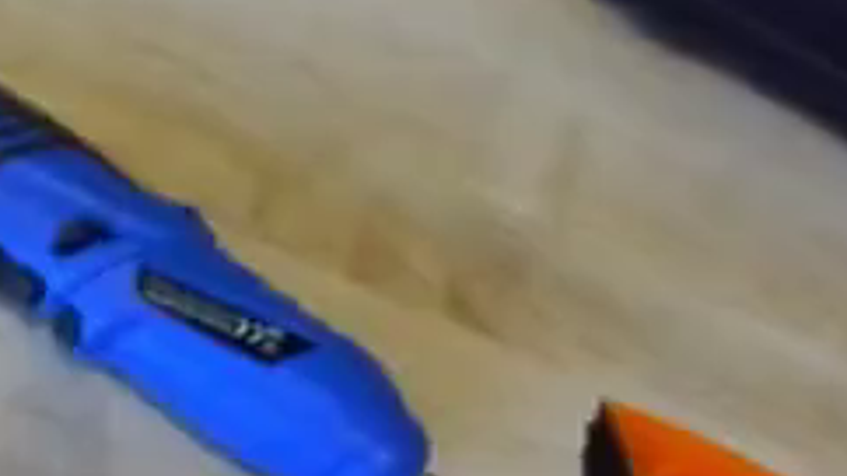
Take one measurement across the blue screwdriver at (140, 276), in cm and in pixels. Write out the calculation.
Real size ≈ 5.4 cm
Endpoints: (82, 363), (188, 207)
Apparent size = √((188 − 82)² + (363 − 207)²) = 189 px
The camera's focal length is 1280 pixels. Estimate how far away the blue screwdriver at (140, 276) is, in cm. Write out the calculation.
Depth = focal length × real size ÷ apparent size = 1280 × 5.4 ÷ 189 = 36.6 cm
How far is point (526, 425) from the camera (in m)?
0.41
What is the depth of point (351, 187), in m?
0.42
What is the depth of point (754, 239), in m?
0.45
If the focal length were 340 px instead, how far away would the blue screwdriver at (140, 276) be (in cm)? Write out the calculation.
Depth = focal length × real size ÷ apparent size = 340 × 5.4 ÷ 189 = 9.7 cm
